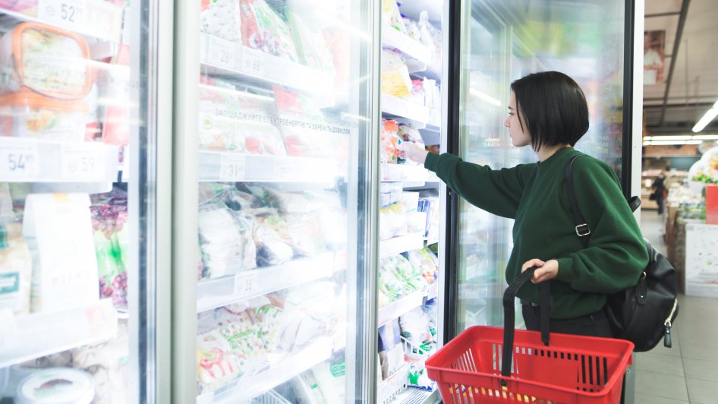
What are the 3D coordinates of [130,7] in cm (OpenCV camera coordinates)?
(-48, -41, 105)

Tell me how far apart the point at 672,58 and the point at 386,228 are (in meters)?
9.97

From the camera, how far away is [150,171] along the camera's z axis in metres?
1.06

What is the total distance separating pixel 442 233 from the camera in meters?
2.40

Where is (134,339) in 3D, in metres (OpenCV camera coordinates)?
(-0.49, 0.30, 1.07)

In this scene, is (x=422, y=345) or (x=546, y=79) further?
(x=422, y=345)

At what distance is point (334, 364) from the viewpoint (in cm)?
185

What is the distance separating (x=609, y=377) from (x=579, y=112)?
81 centimetres

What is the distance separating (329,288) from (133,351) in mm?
829

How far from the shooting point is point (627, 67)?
7.06 feet

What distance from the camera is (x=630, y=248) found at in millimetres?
1405

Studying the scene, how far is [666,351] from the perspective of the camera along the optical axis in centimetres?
419

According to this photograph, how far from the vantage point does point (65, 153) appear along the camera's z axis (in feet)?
3.15

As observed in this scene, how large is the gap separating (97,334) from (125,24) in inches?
26.0

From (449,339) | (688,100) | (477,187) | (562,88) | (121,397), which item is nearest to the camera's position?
(121,397)

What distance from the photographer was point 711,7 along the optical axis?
21.7 feet

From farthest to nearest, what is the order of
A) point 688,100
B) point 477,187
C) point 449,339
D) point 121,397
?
point 688,100 > point 449,339 > point 477,187 > point 121,397

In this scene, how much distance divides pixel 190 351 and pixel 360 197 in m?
0.85

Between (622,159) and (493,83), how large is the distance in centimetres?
84

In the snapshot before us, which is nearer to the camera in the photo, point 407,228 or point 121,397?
point 121,397

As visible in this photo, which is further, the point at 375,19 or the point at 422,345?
the point at 422,345

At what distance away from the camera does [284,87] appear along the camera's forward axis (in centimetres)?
171

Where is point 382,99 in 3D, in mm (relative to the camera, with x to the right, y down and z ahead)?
(98, -419, 2041)
